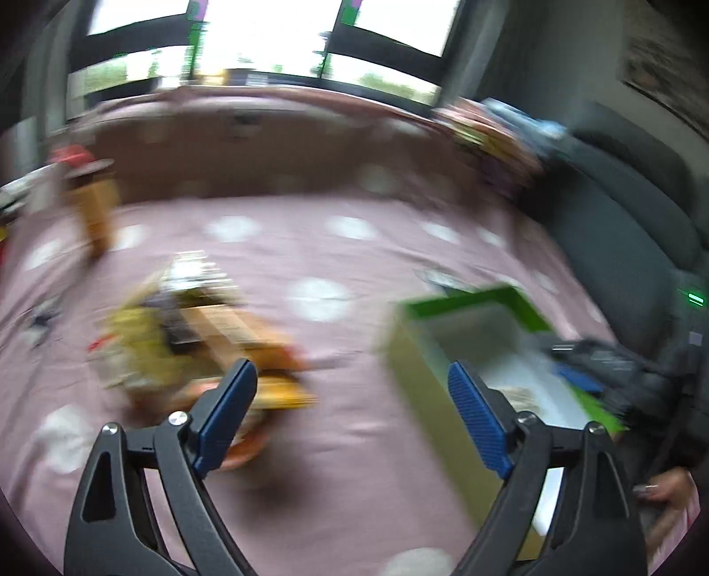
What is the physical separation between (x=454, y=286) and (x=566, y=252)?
491 mm

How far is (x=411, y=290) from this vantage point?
382mm

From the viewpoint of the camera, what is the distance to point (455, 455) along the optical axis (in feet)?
0.600

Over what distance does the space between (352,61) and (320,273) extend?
1.216 m

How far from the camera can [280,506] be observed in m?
0.153

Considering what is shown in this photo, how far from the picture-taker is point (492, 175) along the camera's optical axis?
0.685 metres

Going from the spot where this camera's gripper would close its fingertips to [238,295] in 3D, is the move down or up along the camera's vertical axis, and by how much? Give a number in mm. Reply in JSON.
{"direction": "up", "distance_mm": 27}

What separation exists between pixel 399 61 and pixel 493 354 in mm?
1401

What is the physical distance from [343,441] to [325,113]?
2.073ft

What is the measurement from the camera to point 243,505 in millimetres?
144

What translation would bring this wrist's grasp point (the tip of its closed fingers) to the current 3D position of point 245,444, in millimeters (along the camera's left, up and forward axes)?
(71, -66, 15)

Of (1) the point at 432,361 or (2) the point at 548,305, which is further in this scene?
(2) the point at 548,305

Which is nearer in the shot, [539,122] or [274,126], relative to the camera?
[274,126]

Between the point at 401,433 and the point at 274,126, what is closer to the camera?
the point at 401,433

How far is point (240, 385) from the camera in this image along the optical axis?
96 mm

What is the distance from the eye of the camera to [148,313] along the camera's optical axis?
0.190m

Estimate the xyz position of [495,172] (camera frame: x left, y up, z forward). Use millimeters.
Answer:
(-415, 350, 677)

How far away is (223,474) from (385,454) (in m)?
0.138

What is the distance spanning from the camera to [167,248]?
0.325 meters

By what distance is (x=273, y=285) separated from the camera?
12.93 inches

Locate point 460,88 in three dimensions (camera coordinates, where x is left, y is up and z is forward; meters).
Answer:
(-0.543, 1.044, 1.049)

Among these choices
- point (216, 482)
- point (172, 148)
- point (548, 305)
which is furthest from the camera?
point (548, 305)

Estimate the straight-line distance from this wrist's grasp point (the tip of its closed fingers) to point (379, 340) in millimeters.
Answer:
176

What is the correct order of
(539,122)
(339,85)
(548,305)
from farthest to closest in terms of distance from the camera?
1. (339,85)
2. (539,122)
3. (548,305)

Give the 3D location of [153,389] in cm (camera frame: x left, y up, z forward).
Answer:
(16.6, -8.2, 16.6)

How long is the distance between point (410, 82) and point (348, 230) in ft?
4.148

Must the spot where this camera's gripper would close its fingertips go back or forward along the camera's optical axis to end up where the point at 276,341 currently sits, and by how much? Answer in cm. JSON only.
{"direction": "forward", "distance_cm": 8.8}
